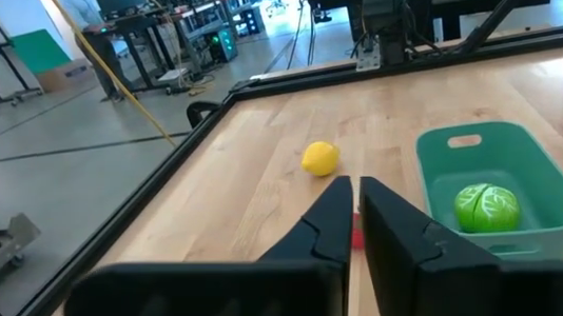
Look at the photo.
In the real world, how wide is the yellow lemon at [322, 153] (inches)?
Approximately 1.6 inches.
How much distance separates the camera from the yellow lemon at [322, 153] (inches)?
Approximately 16.2 inches.
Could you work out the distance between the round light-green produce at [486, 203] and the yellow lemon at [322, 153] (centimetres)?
Approximately 19.8 centimetres.
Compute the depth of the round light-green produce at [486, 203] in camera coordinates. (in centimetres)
Approximately 26.8 centimetres.
